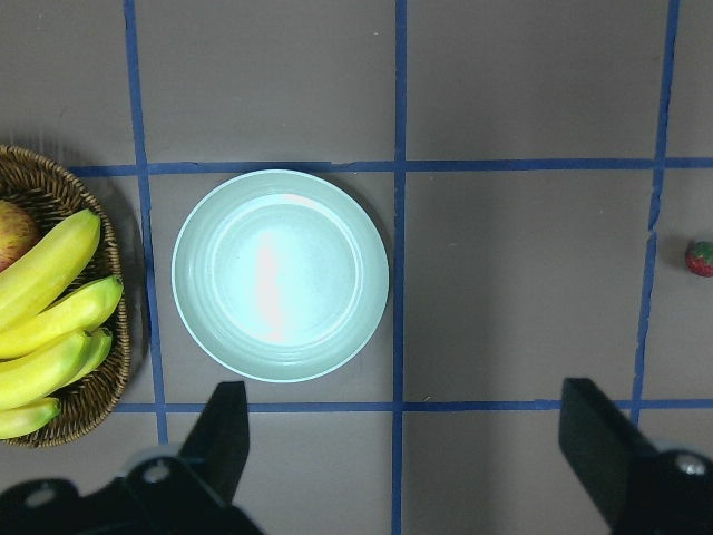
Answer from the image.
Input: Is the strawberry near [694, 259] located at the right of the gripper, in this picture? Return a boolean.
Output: true
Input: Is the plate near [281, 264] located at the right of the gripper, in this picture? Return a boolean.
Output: false
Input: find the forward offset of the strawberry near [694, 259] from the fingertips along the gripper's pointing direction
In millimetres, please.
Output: 327
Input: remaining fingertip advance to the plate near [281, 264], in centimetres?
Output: 33
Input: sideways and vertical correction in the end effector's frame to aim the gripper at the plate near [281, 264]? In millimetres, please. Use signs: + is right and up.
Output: -99, -30
